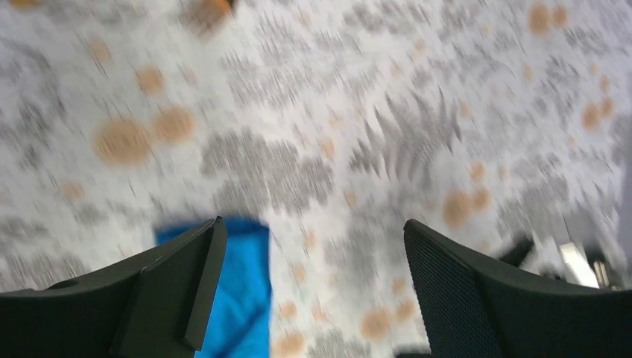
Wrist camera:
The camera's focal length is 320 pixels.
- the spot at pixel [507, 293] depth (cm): 7
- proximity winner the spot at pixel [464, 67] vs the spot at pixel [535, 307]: spot at pixel [535, 307]
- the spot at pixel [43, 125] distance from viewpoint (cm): 23
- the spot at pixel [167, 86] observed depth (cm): 26
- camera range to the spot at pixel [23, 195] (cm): 23
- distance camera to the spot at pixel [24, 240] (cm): 24
